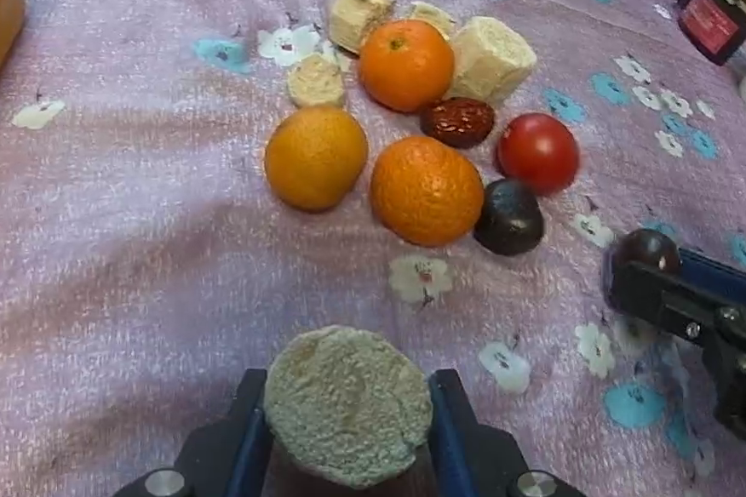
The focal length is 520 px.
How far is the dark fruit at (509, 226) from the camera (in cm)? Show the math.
Physical size ≈ 2.6 cm
Edge pixels: (502, 255), (522, 183)
Apparent size = √((522 - 502)² + (255 - 183)²) = 75 px
Depth = focal length × physical size / apparent size = 520 × 2.6 / 75 = 18.0 cm
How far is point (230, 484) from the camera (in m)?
0.080
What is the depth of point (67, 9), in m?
0.184
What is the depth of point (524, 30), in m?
0.253
